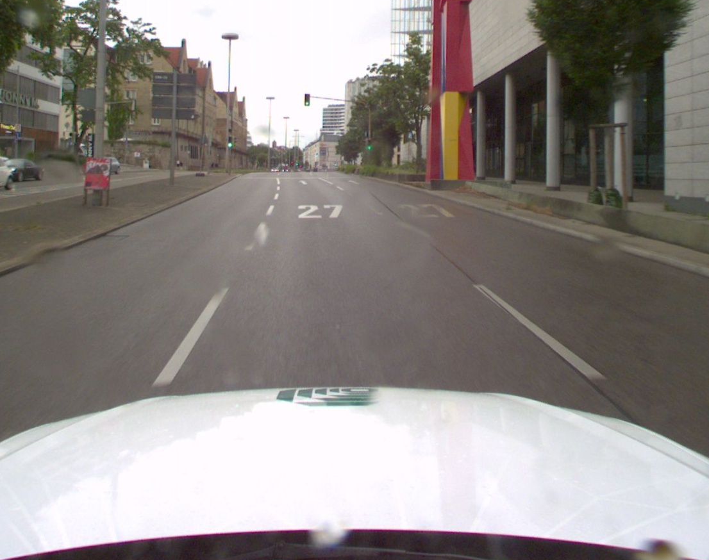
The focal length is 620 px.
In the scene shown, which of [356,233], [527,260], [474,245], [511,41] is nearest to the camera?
[527,260]

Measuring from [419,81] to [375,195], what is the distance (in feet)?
67.2

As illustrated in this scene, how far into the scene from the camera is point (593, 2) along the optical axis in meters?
13.3

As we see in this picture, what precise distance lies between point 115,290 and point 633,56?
12.4m

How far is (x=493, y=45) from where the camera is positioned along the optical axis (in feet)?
128

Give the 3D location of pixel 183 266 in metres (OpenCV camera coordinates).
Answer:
(-2.41, -0.20, 8.72)

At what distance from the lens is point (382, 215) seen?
16029 mm

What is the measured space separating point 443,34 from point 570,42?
1571cm

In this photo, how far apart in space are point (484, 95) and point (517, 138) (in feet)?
26.6

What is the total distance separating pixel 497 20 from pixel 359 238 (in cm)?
3186

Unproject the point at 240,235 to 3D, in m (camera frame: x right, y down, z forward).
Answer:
(-2.25, -0.87, 12.15)

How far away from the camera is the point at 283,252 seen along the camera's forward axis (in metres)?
10.0

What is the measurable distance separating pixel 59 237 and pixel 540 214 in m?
10.6

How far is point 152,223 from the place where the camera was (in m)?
14.3

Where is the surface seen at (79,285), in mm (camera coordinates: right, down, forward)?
(-3295, 60, 7423)

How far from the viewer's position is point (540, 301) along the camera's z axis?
6754 mm

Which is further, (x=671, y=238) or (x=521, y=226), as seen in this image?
(x=521, y=226)

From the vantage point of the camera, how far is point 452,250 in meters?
10.2

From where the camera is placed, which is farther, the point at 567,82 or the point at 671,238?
the point at 567,82

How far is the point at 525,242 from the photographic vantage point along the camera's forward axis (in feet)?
36.1

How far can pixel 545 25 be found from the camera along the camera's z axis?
1424 centimetres

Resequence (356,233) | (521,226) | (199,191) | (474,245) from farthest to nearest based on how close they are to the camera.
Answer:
(199,191) → (521,226) → (356,233) → (474,245)
